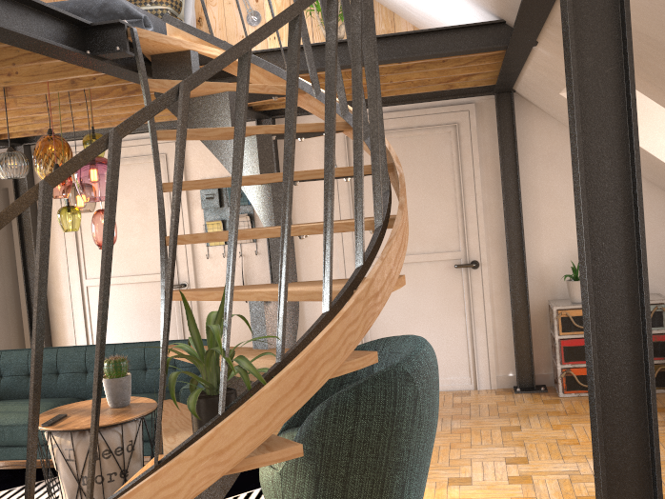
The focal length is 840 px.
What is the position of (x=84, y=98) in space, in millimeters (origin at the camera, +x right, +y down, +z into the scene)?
(-1501, -913, 5055)

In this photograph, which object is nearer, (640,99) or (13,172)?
(13,172)

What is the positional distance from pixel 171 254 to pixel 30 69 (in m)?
2.12

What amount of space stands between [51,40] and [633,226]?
236 centimetres

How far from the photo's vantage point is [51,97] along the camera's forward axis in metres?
5.09

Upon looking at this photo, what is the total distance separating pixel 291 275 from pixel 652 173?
3701mm

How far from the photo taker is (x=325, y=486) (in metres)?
3.70

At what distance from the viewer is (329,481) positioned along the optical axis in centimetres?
369

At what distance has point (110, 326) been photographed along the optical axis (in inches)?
290

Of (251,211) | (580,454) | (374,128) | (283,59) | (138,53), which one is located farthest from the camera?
(251,211)

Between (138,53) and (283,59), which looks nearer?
(138,53)

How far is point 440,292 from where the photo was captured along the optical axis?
6893 mm

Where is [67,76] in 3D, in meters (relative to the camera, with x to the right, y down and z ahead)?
(-1.32, -0.86, 4.15)

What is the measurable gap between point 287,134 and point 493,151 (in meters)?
4.23

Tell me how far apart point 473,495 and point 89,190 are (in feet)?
8.72

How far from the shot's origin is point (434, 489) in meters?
4.71

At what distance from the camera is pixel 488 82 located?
20.4ft

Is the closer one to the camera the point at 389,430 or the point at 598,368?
the point at 598,368

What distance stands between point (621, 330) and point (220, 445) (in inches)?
48.3

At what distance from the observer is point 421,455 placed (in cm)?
381

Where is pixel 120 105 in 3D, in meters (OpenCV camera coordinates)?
(-1.38, -0.94, 5.43)

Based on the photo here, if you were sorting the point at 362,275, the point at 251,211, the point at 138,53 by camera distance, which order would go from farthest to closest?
1. the point at 251,211
2. the point at 138,53
3. the point at 362,275

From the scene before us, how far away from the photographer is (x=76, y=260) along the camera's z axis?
7.34 meters
